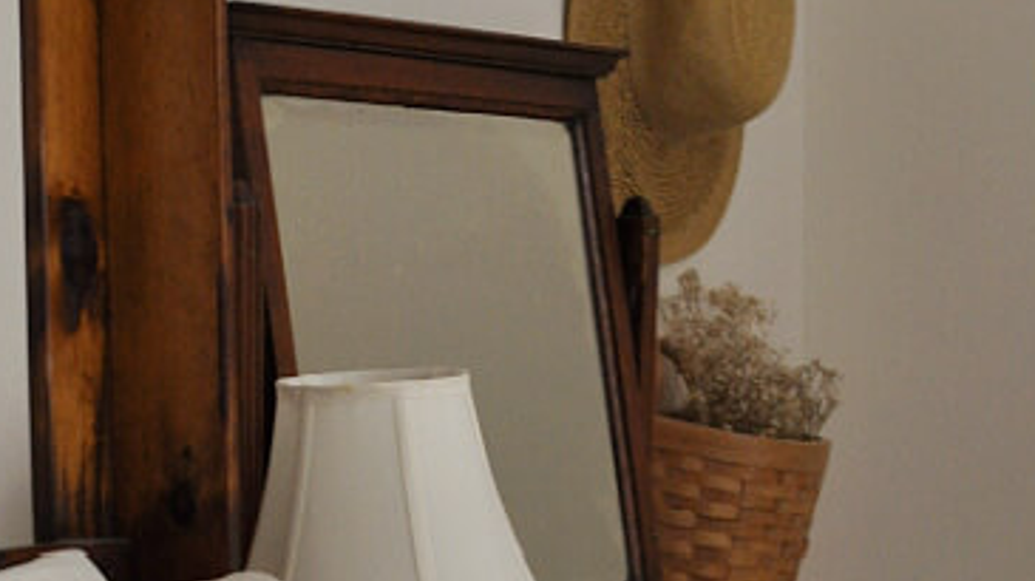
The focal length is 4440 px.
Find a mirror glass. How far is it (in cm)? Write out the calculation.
Location: (460, 293)
Endpoints: (321, 94), (625, 579)
Apparent size = √((625 − 321)² + (579 − 94)²) = 572 px
Actual size ≈ 47.2 cm
Distance from the camera = focal length × actual size / apparent size = 4440 × 47.2 / 572 = 366.4 cm
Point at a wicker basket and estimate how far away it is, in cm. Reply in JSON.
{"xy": [730, 542], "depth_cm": 404.7}
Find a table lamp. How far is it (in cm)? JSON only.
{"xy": [398, 525], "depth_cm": 323.1}
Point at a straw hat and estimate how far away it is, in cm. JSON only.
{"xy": [681, 12], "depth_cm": 404.7}
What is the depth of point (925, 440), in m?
4.52
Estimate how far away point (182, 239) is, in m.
3.32
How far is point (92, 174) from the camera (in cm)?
334.4
